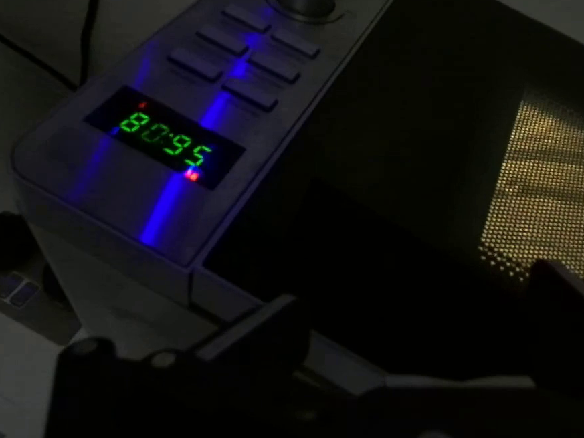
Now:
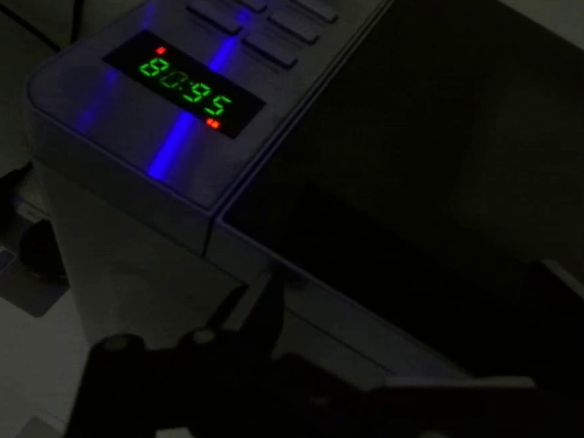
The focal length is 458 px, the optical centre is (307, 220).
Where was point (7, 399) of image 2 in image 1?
[36, 427]
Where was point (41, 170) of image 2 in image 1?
[35, 230]
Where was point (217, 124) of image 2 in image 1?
[195, 176]
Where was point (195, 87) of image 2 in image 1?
[176, 139]
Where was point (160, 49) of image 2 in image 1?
[142, 103]
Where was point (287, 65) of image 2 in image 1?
[268, 108]
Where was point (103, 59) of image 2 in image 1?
[84, 120]
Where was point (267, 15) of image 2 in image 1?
[248, 56]
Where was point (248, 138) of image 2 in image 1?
[227, 188]
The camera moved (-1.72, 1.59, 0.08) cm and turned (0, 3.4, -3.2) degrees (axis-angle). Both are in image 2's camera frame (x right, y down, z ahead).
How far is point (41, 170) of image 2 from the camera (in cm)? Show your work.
Same point in image 1: (35, 230)
Lens distortion: small
Corrected for the turn = (35, 230) rotated by (0, -3.4, 3.2) degrees = (-3, 214)
Parallax in x = -3 − 41 = -44 px
Pixels from centre = -3 − 307 = -310 px
Depth = (focal length × move right − pixels from centre × move ahead) / parallax = (458 × (-1.72) − (-310) × 0.08) / (-44) = (-787.76 − (-24.8)) / (-44) = -762.96 / (-44) = 17.3 cm
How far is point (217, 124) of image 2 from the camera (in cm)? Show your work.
Same point in image 1: (195, 176)
Lens distortion: small
Corrected for the turn = (195, 176) rotated by (0, -3.4, 3.2) degrees = (168, 168)
Parallax in x = 168 − 217 = -49 px
Pixels from centre = 168 − 307 = -139 px
Depth = (focal length × move right − pixels from centre × move ahead) / parallax = (458 × (-1.72) − (-139) × 0.08) / (-49) = (-787.76 − (-11.12)) / (-49) = -776.64 / (-49) = 15.8 cm
